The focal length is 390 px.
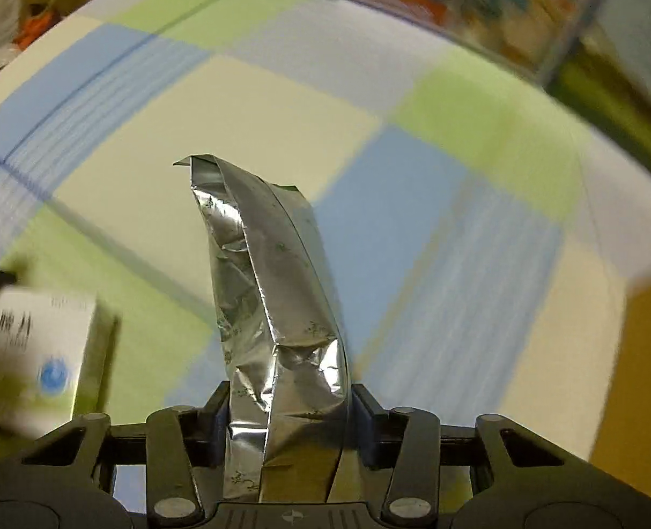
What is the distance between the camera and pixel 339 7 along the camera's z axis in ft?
1.073

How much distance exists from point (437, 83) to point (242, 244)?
0.245 m

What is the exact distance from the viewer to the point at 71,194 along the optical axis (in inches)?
8.37

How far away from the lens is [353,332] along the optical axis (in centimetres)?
19.6

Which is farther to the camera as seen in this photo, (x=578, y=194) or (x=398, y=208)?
(x=578, y=194)

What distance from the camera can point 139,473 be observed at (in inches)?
5.78

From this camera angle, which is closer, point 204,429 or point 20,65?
point 204,429

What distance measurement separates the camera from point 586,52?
0.250 metres

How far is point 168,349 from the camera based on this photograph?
18.1 cm

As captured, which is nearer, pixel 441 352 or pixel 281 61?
pixel 441 352

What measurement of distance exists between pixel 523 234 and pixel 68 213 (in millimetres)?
282

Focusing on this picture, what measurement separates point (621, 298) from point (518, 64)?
0.219m

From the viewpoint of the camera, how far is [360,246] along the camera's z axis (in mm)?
217

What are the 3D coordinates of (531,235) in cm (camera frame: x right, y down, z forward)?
(13.3, -2.1, 23.4)

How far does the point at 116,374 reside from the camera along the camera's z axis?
172mm

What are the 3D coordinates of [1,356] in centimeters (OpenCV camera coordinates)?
(-15.6, 4.2, 14.3)

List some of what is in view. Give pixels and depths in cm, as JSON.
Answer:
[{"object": "pouch", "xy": [273, 310], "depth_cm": 11.1}, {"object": "table", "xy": [427, 183], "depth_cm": 24.1}]

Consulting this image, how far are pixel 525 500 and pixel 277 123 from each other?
0.805 ft
